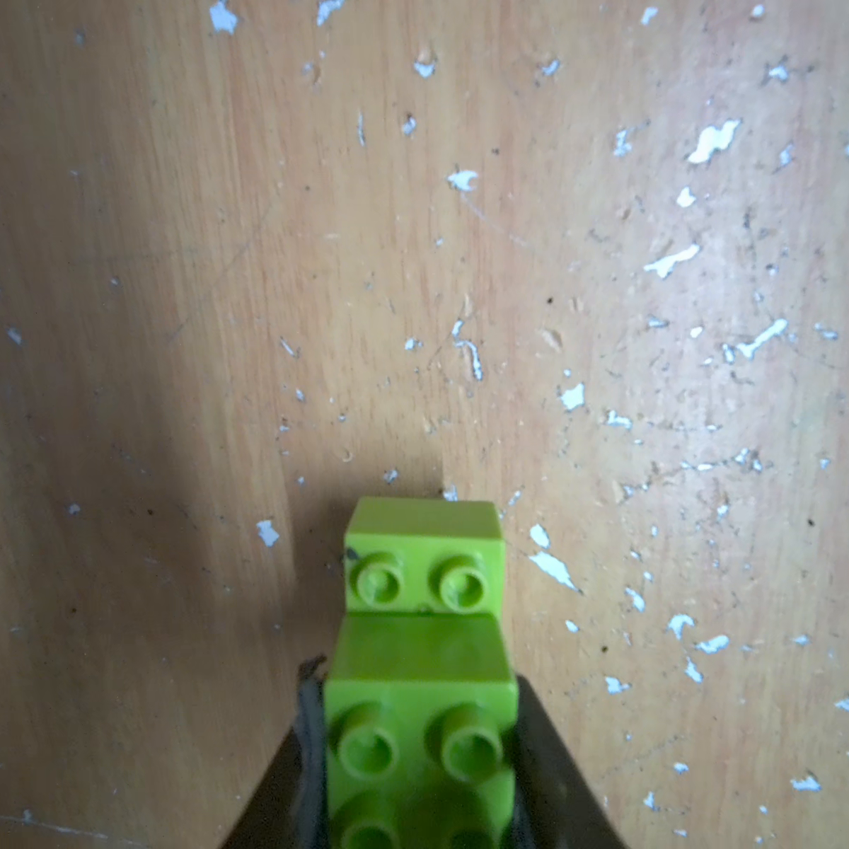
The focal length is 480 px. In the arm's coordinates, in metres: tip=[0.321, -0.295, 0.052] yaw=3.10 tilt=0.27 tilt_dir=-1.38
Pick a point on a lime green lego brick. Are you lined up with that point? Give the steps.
Lime green lego brick: at (421, 546)
Going straight down, the gripper lands at: (412, 700)
Error right in the image ≈ 0.002 m
Error up in the image ≈ 0.031 m
Image right, in the arm's axes = (cos(yaw), sin(yaw)) = (cos(3.10), sin(3.10)) = (-0.999, 0.042)
Image up, in the arm's axes = (-sin(yaw), cos(yaw)) = (-0.042, -0.999)
Move = error right · image right + error up · image up = 0.002 · (-0.999, 0.042) + 0.031 · (-0.042, -0.999) = (-0.003, -0.031) m
Target = tip + move = (0.321, -0.295) + (-0.003, -0.031) = (0.318, -0.326) m
Length of the move = √((-0.003)² + (-0.031)²) = 0.031 m
Lined up (within 0.02 m)? 0.031 ≥ 0.02, so no
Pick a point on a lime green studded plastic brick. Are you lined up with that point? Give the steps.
Lime green studded plastic brick: at (421, 685)
Going straight down, the gripper lands at: (412, 700)
Error right in the image ≈ 0.003 m
Error up in the image ≈ 0.018 m
Image right, in the arm's axes = (cos(yaw), sin(yaw)) = (cos(3.10), sin(3.10)) = (-0.999, 0.042)
Image up, in the arm's axes = (-sin(yaw), cos(yaw)) = (-0.042, -0.999)
Move = error right · image right + error up · image up = 0.003 · (-0.999, 0.042) + 0.018 · (-0.042, -0.999) = (-0.004, -0.018) m
Target = tip + move = (0.321, -0.295) + (-0.004, -0.018) = (0.317, -0.313) m
Length of the move = √((-0.004)² + (-0.018)²) = 0.018 m
Lined up (within 0.02 m)? 0.018 < 0.02, so yes
